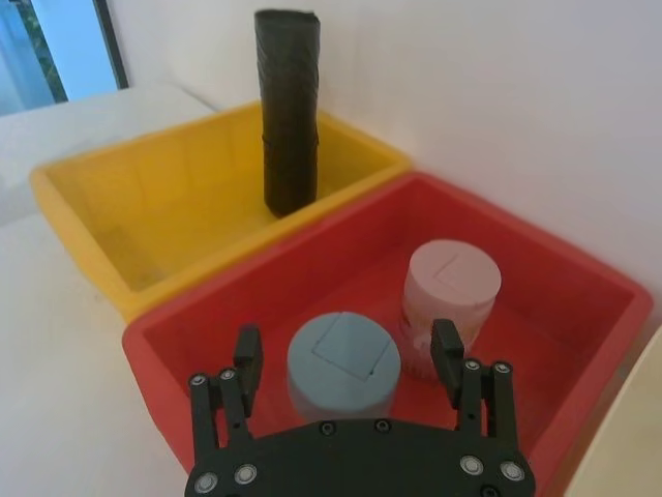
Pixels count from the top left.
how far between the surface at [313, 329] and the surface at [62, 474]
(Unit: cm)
16.5 cm
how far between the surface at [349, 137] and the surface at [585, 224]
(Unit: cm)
19.6 cm
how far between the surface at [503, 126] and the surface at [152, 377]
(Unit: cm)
25.6 cm
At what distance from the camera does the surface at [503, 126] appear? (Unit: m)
0.271 m
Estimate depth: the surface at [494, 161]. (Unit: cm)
28.6 cm
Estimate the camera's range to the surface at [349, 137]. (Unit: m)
0.357 m
